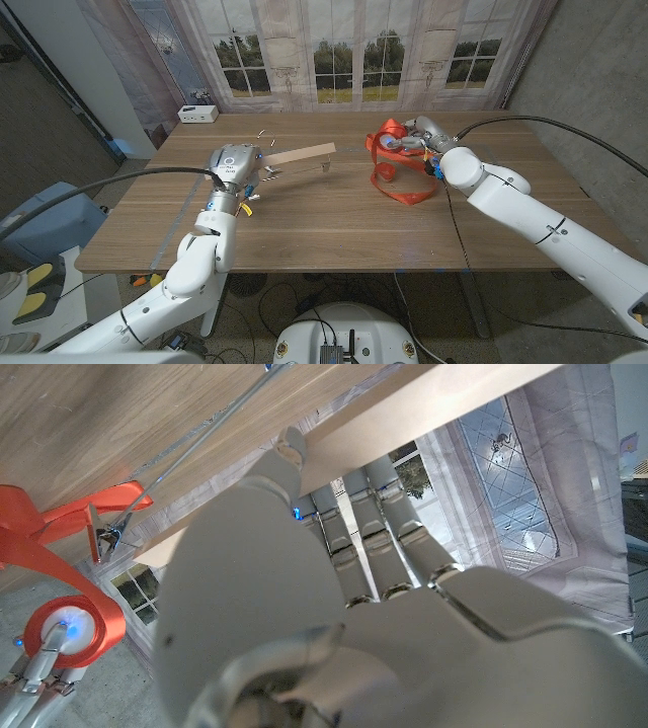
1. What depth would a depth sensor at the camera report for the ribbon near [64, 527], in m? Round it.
0.40 m.
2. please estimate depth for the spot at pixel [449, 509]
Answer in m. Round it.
0.59 m.
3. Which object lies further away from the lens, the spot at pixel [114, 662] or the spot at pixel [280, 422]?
The spot at pixel [114, 662].
